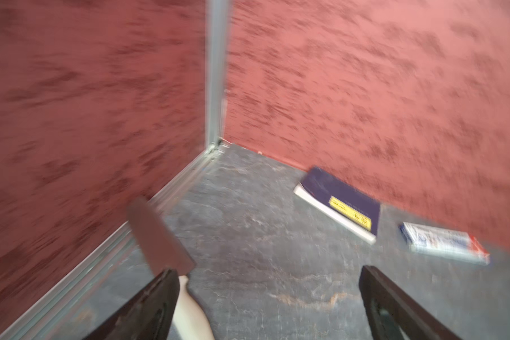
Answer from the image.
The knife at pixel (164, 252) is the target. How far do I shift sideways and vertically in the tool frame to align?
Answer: left: 15.4 cm, down: 14.1 cm
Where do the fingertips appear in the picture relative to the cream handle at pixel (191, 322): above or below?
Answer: above
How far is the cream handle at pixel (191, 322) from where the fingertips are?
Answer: 18.8 cm
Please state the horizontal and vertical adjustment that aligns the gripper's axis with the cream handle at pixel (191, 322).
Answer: left: 8.9 cm, down: 15.5 cm
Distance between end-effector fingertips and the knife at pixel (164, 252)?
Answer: 24.9 cm
